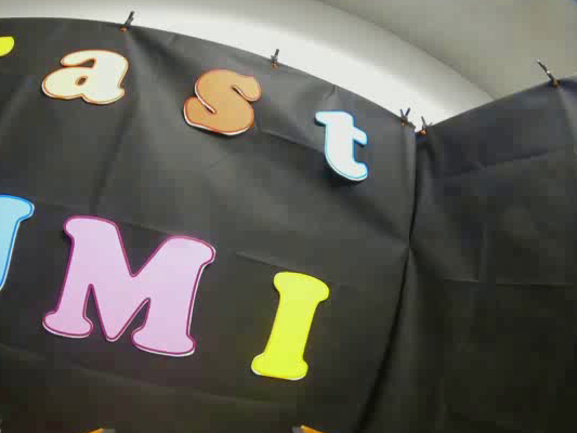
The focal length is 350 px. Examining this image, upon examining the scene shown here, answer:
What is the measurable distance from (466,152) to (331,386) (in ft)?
3.34

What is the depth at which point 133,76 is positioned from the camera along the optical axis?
93.4cm

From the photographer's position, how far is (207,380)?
0.77 m

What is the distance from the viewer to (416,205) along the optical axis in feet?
4.20

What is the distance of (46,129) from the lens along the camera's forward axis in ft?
2.54

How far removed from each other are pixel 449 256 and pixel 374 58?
129.0cm

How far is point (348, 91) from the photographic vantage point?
1.32m

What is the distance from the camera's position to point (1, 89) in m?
0.74

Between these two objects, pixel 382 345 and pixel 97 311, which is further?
pixel 382 345

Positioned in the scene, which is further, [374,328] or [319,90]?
[319,90]

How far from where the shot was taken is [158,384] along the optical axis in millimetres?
707

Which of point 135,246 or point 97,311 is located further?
point 135,246

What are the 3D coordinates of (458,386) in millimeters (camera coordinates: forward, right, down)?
(795, 500, 488)

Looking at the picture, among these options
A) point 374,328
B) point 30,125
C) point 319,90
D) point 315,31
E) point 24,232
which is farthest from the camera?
point 315,31

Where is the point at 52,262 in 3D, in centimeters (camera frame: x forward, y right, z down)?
(68.7, -54.1, 10.1)

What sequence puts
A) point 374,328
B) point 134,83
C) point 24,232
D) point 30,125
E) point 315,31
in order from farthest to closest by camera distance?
1. point 315,31
2. point 374,328
3. point 134,83
4. point 30,125
5. point 24,232

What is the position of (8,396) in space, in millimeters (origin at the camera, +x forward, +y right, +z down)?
(526, -640, 455)

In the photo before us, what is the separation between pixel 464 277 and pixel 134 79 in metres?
1.18

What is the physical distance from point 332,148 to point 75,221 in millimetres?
821

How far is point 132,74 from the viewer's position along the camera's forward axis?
93.6 centimetres

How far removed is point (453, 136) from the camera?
4.120 feet

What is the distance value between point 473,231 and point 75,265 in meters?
1.13

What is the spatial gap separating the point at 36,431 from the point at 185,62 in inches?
50.79
